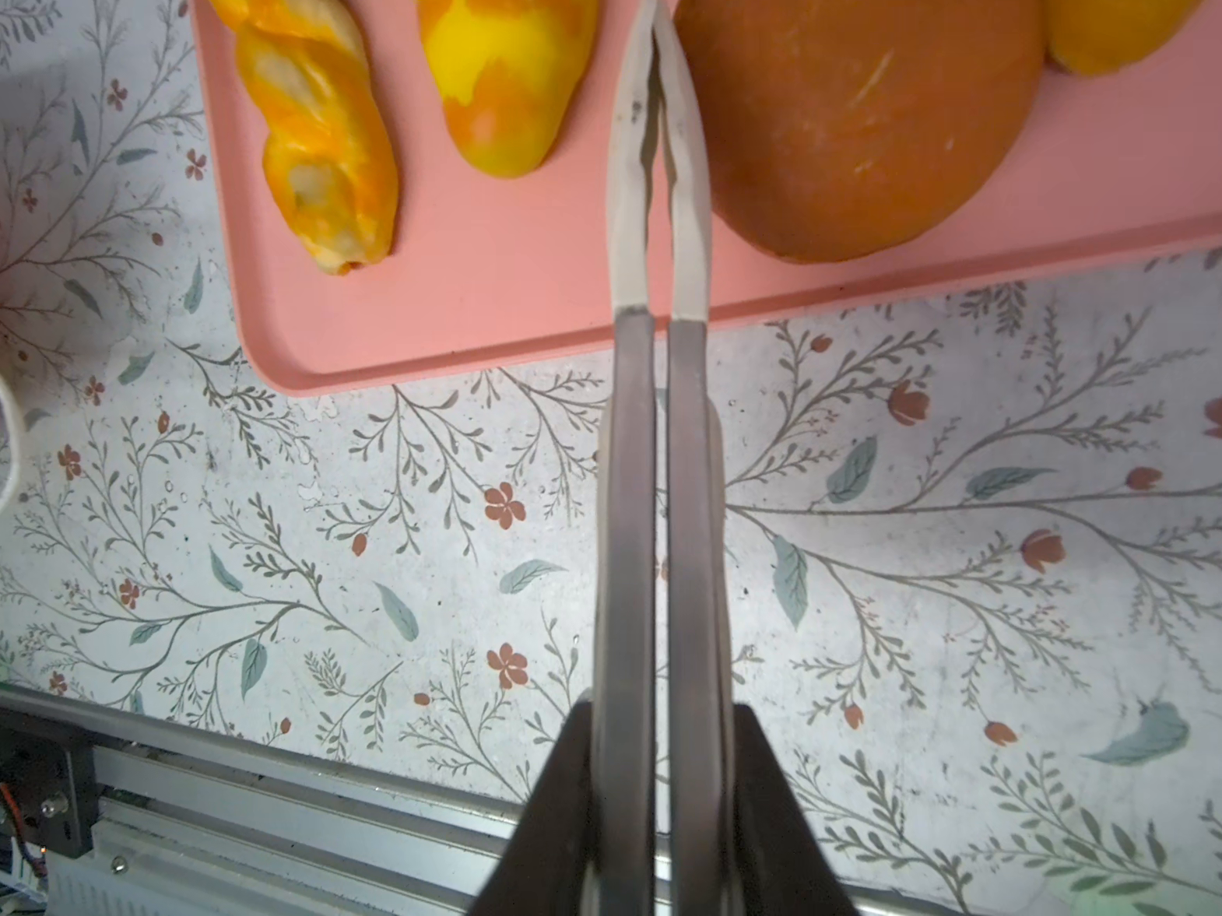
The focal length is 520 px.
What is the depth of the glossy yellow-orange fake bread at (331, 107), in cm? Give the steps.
True size ≈ 3.8 cm
Endpoints: (269, 128), (372, 94)
Size in the image = √((372 - 269)² + (128 - 94)²) = 108 px
Depth = focal length × true size / size in the image = 520 × 3.8 / 108 = 18.3 cm
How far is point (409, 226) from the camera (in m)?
0.21
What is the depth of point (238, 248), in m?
0.23
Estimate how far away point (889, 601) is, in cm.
17.2
